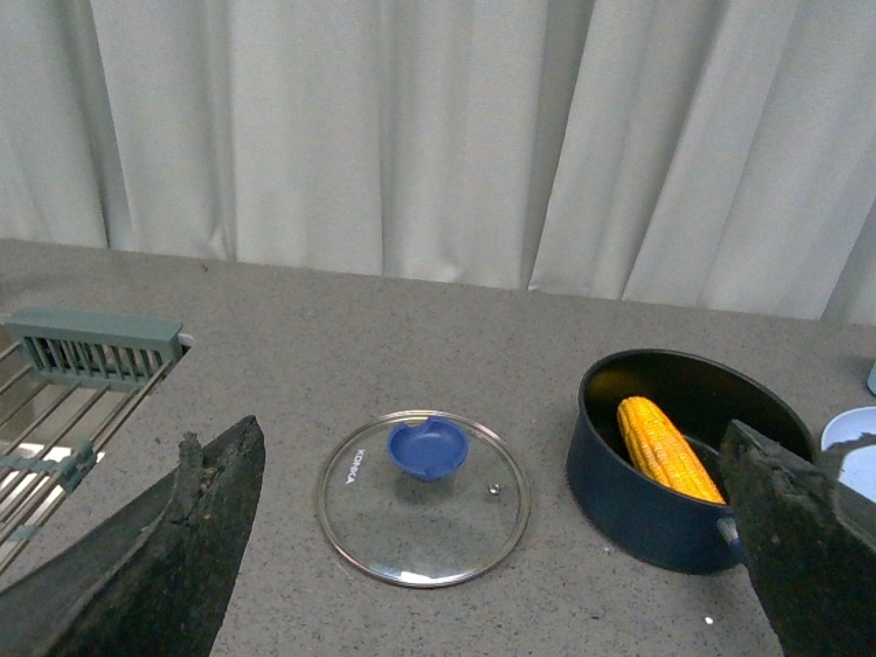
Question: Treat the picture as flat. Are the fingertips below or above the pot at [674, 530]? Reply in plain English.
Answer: The fingertips appear above the pot at [674, 530] in the picture.

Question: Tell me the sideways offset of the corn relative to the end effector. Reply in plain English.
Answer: It comes to 16.1 centimeters right.

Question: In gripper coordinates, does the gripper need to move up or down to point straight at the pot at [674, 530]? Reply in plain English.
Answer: Move down.

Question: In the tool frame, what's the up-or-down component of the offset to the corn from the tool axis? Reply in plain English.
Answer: I'd say 21.8 centimeters down.

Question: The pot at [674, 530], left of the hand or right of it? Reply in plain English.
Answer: right

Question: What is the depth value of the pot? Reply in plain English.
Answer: Its depth is about 36.8 centimeters.

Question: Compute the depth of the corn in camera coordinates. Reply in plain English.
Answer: Approximately 41.4 centimeters.

